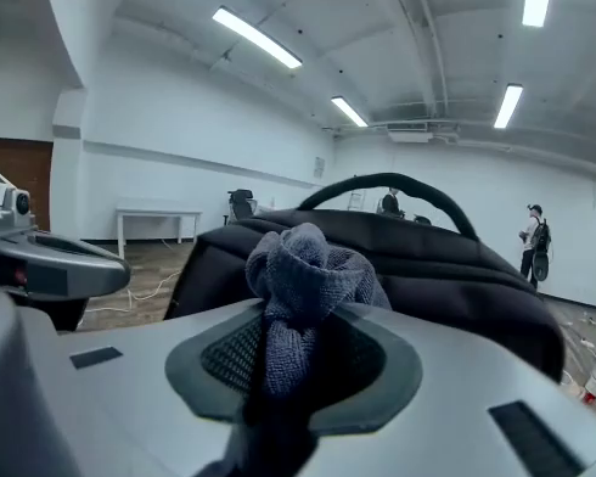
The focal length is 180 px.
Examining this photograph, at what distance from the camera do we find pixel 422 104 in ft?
9.12

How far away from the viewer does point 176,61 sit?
1.72 meters

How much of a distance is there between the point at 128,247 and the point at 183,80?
2.75m

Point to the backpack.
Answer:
[460,264]

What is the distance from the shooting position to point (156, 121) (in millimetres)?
1971

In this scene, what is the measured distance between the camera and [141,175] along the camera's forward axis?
216.0 cm

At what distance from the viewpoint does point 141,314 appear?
4.242ft

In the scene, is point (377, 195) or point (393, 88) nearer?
point (393, 88)

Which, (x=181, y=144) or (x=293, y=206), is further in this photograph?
(x=293, y=206)

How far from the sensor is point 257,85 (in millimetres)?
2750

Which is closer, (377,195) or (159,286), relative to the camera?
(159,286)

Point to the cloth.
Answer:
(307, 269)

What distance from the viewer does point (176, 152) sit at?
7.849ft

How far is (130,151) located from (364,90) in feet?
14.03

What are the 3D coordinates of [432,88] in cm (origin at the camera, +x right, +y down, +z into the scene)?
(238.4, -250.1, 210.8)

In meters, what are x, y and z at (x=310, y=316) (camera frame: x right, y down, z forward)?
(0.006, 0.040, 0.092)

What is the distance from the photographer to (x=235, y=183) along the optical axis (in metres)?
3.32

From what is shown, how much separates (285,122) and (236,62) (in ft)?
5.38

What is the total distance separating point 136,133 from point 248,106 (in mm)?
2029
